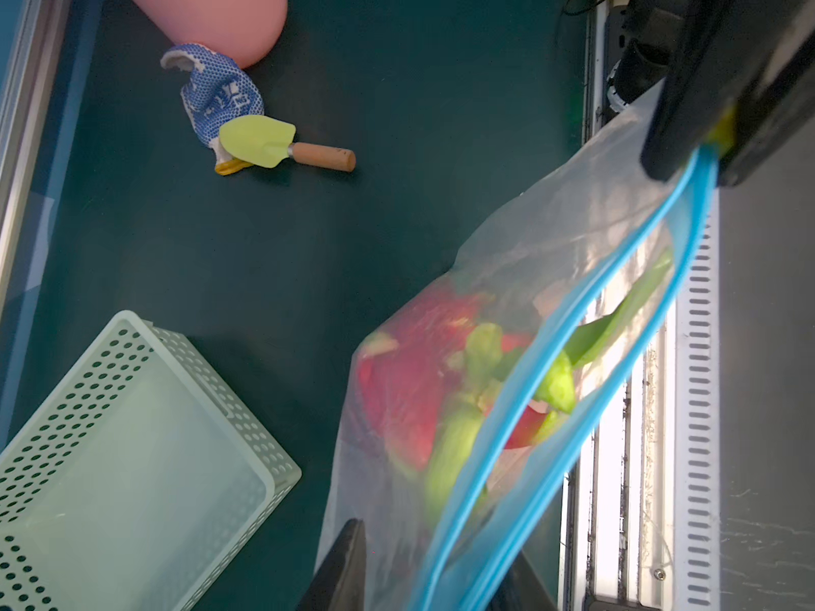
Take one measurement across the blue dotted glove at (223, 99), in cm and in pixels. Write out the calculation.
Physical size ≈ 9.5 cm
Opposite edges: (189, 117), (254, 84)
Size in pixels = √((254 - 189)² + (117 - 84)²) = 73 px
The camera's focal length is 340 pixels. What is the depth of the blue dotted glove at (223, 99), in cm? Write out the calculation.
Distance = focal length × physical size / size in pixels = 340 × 9.5 / 73 = 44.2 cm
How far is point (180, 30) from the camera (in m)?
0.406
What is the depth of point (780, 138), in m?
0.069
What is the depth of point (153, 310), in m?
0.443
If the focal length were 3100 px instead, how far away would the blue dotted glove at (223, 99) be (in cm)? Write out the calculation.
Distance = focal length × physical size / size in pixels = 3100 × 9.5 / 73 = 403.4 cm
